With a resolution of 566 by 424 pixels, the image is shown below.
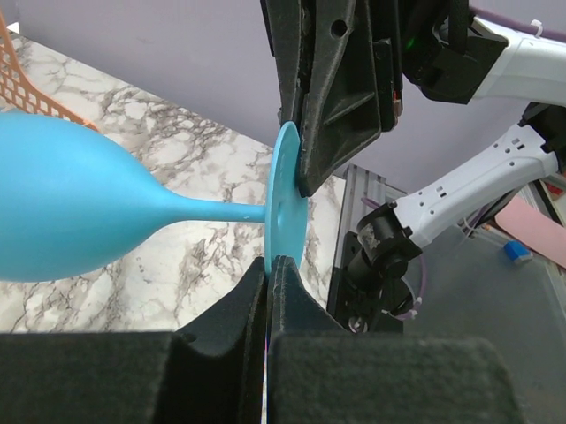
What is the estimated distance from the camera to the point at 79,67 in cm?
75.2

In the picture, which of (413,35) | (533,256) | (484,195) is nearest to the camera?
(413,35)

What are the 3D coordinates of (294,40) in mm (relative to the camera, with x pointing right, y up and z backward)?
(6, 86, -193)

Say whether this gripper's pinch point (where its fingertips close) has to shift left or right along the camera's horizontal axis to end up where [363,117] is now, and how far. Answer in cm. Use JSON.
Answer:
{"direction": "right", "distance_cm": 5.0}

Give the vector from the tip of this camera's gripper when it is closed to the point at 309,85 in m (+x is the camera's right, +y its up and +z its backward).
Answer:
(0.017, 0.084, -0.042)

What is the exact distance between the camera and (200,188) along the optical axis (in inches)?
25.45

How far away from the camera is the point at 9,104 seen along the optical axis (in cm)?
57.6

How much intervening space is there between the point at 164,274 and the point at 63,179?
0.386m

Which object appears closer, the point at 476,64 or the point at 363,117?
the point at 363,117

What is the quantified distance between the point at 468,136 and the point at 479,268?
27.0 cm

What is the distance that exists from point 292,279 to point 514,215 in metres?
1.021

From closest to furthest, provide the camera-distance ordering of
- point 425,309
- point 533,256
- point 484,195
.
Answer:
point 484,195, point 425,309, point 533,256

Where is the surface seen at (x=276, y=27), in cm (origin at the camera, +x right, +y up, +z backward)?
(-0.3, 9.5, -19.8)

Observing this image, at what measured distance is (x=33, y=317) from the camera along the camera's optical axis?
0.422m

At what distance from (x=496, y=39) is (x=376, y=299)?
0.411 metres

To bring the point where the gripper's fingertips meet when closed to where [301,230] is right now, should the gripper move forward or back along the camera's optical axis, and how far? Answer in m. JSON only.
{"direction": "forward", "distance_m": 0.032}

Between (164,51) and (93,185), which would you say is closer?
(93,185)

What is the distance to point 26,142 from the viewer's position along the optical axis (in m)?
0.150

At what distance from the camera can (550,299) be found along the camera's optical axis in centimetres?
78.4

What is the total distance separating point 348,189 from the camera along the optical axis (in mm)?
789

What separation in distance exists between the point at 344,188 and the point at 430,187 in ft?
0.940

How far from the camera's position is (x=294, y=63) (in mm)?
191

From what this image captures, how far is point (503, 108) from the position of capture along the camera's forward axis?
0.708 meters

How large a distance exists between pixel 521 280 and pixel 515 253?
60mm

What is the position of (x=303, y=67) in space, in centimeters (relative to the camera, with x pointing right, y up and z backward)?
(1.0, 7.2, -19.1)

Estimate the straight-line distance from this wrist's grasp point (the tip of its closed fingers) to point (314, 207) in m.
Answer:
0.575
